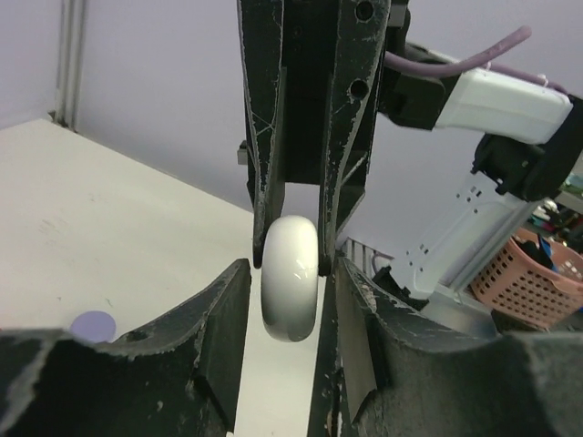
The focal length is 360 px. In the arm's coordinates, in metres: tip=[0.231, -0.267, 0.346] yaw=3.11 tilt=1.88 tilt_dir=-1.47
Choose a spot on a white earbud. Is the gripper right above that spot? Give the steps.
White earbud: at (290, 250)
Going straight down, the gripper lands at: (291, 263)
Error right in the picture: about -0.006 m
Error up in the picture: about -0.018 m, after correcting for the viewing angle (in raw pixels, the point is above the landing spot)
Picture right, in the arm's axes = (cos(yaw), sin(yaw)) = (cos(3.11), sin(3.11)) = (-1.000, 0.032)
Picture up, in the arm's axes = (-sin(yaw), cos(yaw)) = (-0.032, -1.000)
Move = error right * picture right + error up * picture up = -0.006 * (-1.000, 0.032) + (-0.018) * (-0.032, -1.000) = (0.007, 0.018) m
Target = tip + move = (0.231, -0.267) + (0.007, 0.018) = (0.238, -0.249) m
Distance to move = sqrt(0.007^2 + 0.018^2) = 0.019 m
Lined up (within 0.02 m)? 0.019 < 0.02, so yes
